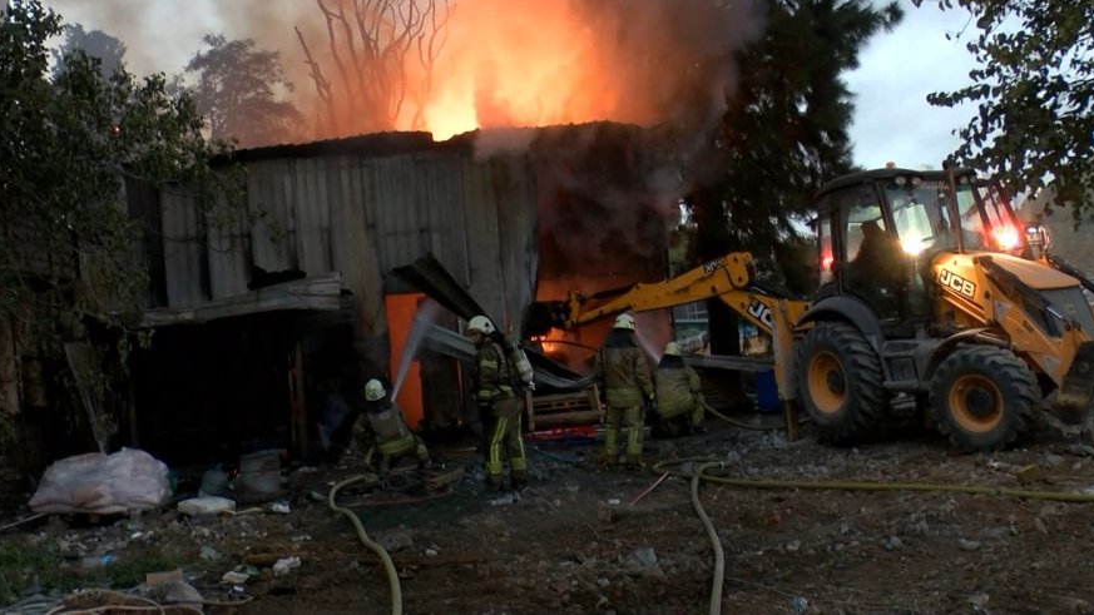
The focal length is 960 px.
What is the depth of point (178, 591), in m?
5.430
